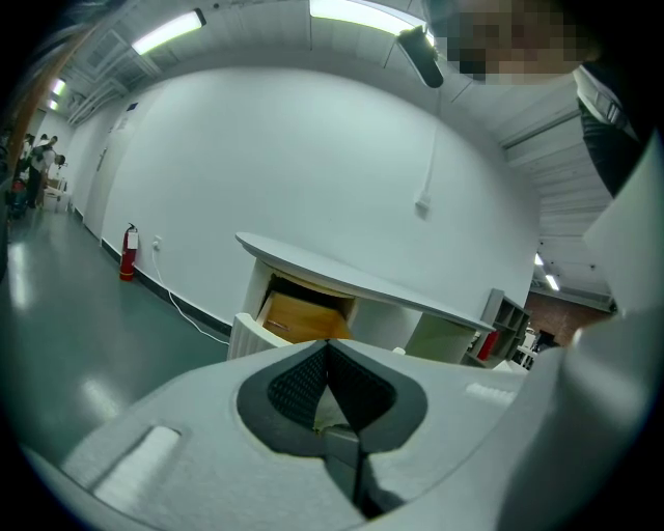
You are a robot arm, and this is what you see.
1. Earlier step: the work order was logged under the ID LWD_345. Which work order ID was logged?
The logged work order ID was LWD_345.
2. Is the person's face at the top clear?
No, it has been blurred out with large pixel blocks.
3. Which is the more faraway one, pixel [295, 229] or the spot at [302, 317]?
pixel [295, 229]
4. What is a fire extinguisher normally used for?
It is used to put out small fires.
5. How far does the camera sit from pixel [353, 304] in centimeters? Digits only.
44.4
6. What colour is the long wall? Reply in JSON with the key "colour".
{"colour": "white"}
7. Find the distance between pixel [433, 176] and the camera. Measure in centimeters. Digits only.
91.4
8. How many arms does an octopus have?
Eight arms
